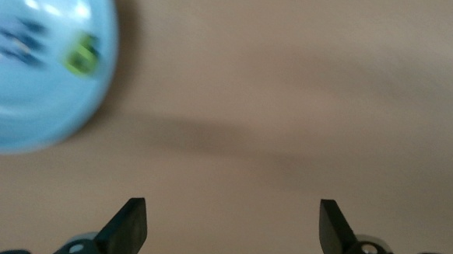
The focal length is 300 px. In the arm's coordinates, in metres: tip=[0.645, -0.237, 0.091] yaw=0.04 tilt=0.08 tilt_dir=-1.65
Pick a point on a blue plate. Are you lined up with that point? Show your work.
Blue plate: pixel (47, 29)
Spot straight below the gripper: (240, 157)
Offset right in the image ≈ -0.147 m
Offset up in the image ≈ 0.109 m
Image right, in the arm's axes = (cos(yaw), sin(yaw)) = (cos(0.04), sin(0.04)) = (0.999, 0.040)
Image up, in the arm's axes = (-sin(yaw), cos(yaw)) = (-0.040, 0.999)
Move = offset right × image right + offset up × image up = -0.147 × (0.999, 0.040) + 0.109 × (-0.040, 0.999) = (-0.151, 0.103) m
Target = tip + move = (0.645, -0.237) + (-0.151, 0.103) = (0.494, -0.134) m
Distance to move = √((-0.151)² + 0.103²) = 0.183 m
Lined up (within 0.02 m)? 0.183 ≥ 0.02, so no
